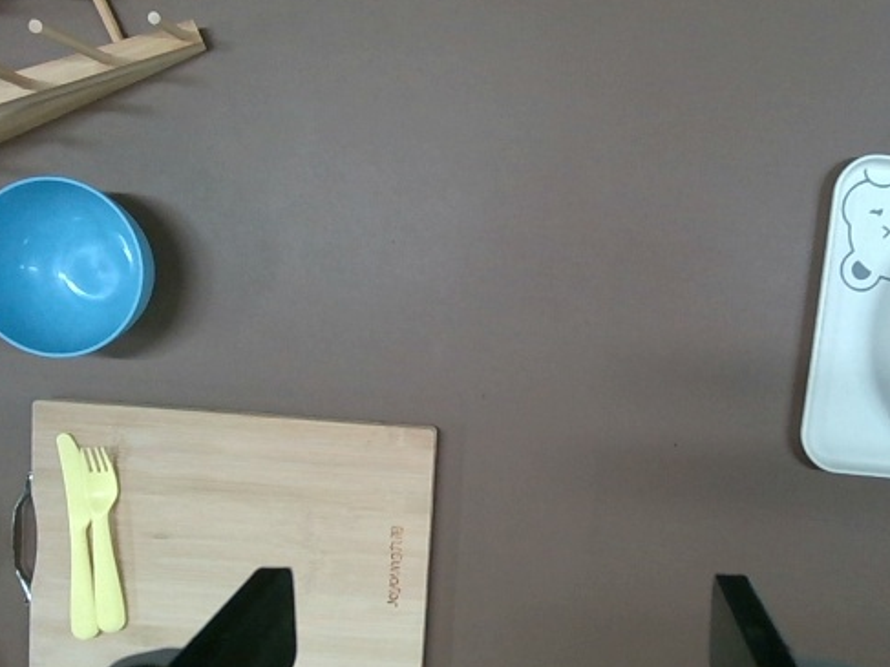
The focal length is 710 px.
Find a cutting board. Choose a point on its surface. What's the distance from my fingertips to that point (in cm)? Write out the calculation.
Where the fingertips would meet: pixel (504, 613), depth ≈ 16.4 cm
Cutting board: pixel (227, 494), depth ≈ 58.5 cm
Ahead = object depth - fingertip depth = 58.5 - 16.4 = 42.1 cm
Right of the fingertips ≈ -25.6 cm
Down from the fingertips ≈ 6.1 cm
Straight-line distance = √(ahead² + right² + down²) = √(42.1² + (-25.6)² + 6.1²) = 49.6 cm
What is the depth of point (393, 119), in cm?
57.6
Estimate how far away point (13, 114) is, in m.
0.540
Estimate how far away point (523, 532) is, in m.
0.606
